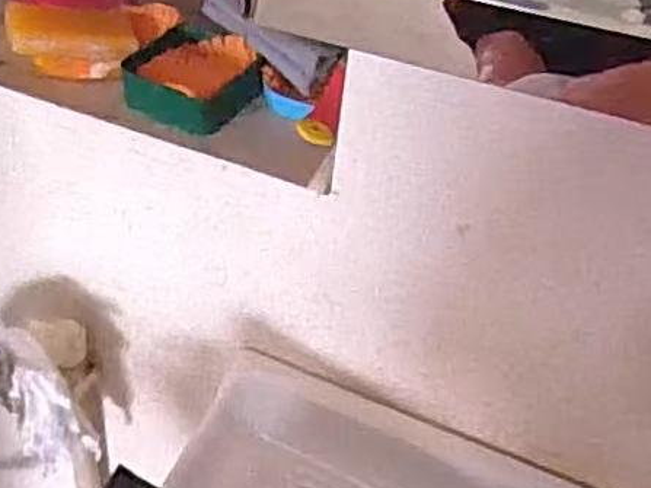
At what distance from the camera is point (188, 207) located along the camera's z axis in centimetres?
62.4

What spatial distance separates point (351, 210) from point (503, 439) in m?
0.21

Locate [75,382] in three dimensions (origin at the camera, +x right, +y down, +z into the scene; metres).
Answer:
(-0.224, 0.122, 0.784)

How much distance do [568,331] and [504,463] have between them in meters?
0.13

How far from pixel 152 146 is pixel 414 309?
215 mm

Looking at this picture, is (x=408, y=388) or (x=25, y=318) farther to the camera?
(x=25, y=318)

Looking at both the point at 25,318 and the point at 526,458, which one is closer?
the point at 526,458

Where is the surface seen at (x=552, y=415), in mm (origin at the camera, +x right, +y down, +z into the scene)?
(154, 115, 645)

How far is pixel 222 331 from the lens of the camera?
2.310 feet

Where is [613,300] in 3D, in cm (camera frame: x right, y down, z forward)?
(17.1, 3.2, 55.7)

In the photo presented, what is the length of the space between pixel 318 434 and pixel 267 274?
13.0 cm

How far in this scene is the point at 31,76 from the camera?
608 mm

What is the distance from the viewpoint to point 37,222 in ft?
2.29

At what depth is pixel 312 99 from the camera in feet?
1.97

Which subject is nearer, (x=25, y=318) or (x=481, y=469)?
(x=481, y=469)

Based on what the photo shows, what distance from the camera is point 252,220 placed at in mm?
618

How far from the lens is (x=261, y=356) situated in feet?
2.28

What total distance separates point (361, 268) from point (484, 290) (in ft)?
0.27

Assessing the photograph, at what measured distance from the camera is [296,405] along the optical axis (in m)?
0.69

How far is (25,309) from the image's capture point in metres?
0.77

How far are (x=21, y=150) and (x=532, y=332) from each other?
1.267 ft
